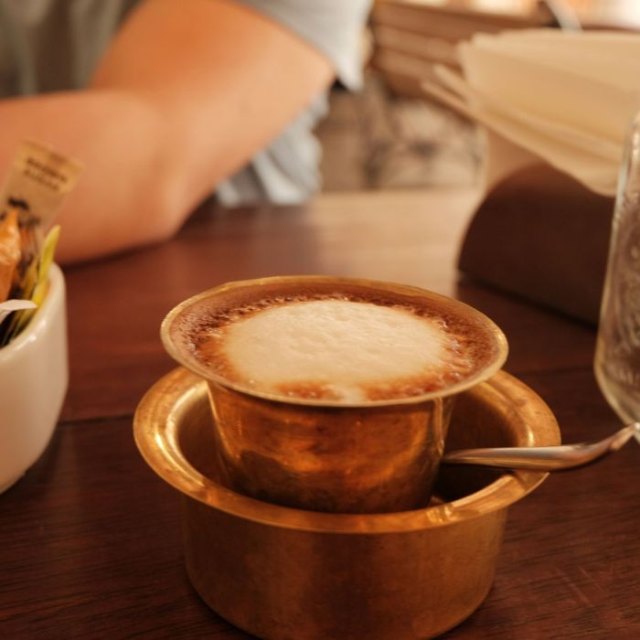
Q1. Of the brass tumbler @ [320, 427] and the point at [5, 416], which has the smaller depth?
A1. brass tumbler @ [320, 427]

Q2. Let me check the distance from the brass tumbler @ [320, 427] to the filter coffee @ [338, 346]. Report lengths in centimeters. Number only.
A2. 2.4

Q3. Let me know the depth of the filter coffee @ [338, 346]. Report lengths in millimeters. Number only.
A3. 295

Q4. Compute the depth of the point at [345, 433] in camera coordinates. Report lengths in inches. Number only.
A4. 11.0

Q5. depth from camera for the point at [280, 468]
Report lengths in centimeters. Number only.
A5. 28.9

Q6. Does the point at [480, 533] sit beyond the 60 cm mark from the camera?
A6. No.

